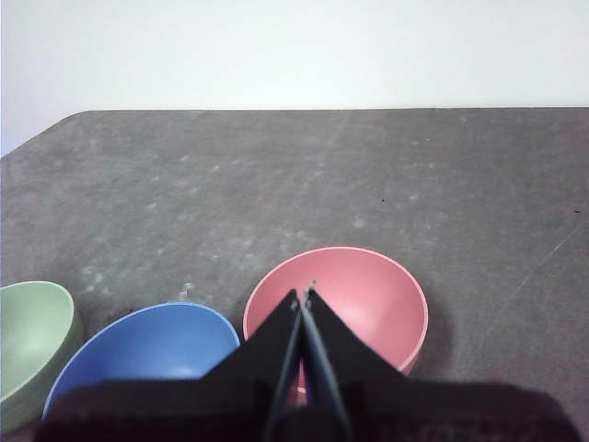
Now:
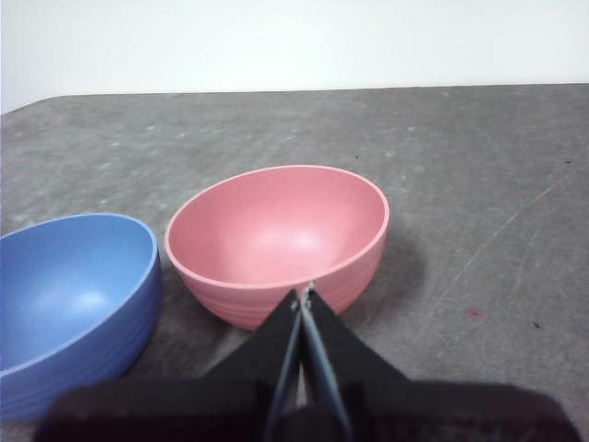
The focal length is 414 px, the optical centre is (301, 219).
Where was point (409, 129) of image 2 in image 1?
[430, 165]
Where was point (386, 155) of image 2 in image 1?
[411, 198]
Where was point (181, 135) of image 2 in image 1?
[216, 169]
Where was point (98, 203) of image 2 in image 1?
[155, 253]
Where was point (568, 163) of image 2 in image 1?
[577, 213]
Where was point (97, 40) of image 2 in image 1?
[121, 60]
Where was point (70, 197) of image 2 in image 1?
[128, 245]
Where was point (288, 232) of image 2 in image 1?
[334, 298]
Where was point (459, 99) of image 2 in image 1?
[476, 126]
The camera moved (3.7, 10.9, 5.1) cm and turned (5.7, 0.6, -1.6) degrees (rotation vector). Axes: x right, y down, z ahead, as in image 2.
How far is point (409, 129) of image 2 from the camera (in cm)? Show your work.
Same point in image 1: (430, 165)
Lens distortion: small
Without the rotation = (430, 165) rotated by (-5.7, -0.6, 1.6) degrees = (425, 210)
Parallax in y = 210 - 129 = 81 px
Pixels from centre = 210 - 219 = -9 px
Depth = (focal length × move down - pixels from centre × move ahead) / parallax = (414 × 10.9 - (-9) × 5.1) / 81 = (4512.6 - (-45.9)) / 81 = 4558.5 / 81 = 56.3 cm
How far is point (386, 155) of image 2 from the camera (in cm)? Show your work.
Same point in image 1: (411, 198)
Lens distortion: small
Without the rotation = (411, 198) rotated by (-5.7, -0.6, 1.6) degrees = (406, 242)
Parallax in y = 242 - 155 = 87 px
Pixels from centre = 242 - 219 = 23 px
Depth = (focal length × move down - pixels from centre × move ahead) / parallax = (414 × 10.9 - 23 × 5.1) / 87 = (4512.6 - 117.3) / 87 = 4395.3 / 87 = 50.5 cm
